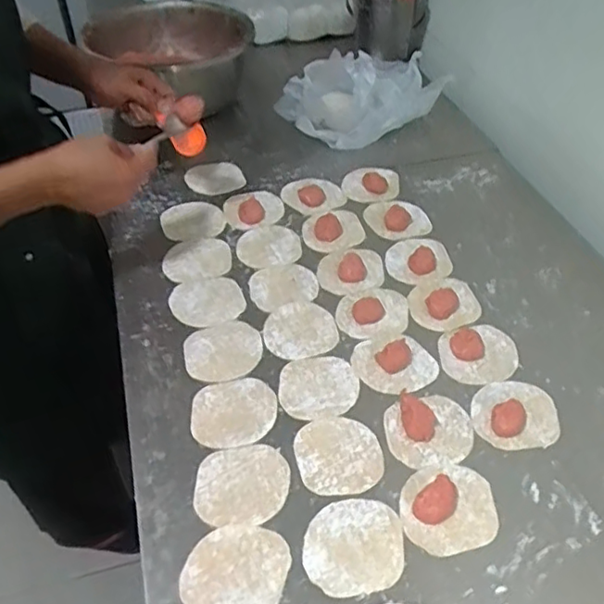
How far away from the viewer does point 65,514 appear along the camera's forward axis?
1252mm

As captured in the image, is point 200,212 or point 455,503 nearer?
point 455,503

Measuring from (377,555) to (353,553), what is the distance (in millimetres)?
20

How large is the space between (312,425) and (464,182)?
1.542 ft

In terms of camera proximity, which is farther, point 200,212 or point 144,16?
point 144,16

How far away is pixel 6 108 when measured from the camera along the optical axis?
754mm

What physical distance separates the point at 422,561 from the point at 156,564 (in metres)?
0.225

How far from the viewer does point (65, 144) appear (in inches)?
25.40

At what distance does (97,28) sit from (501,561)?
1.061 m

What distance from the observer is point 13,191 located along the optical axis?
613 millimetres

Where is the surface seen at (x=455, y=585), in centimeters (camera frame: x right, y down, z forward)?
(12.5, 23.2, 49.9)

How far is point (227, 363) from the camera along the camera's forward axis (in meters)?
0.673

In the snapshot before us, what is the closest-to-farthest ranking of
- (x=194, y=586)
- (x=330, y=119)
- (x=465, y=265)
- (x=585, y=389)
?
1. (x=194, y=586)
2. (x=585, y=389)
3. (x=465, y=265)
4. (x=330, y=119)

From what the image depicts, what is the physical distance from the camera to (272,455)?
23.19 inches

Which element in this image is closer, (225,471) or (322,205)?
(225,471)

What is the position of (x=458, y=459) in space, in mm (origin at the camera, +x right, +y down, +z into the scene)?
(149, 151, 583)

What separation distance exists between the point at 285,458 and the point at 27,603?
1029 millimetres

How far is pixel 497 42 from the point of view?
945 mm

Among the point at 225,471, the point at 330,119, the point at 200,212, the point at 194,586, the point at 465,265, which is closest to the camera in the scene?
the point at 194,586

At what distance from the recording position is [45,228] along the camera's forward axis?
738 mm

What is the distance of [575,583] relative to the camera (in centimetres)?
49.9

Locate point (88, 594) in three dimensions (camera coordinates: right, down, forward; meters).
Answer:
(-0.462, 0.632, 1.321)

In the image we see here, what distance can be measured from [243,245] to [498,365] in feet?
1.177
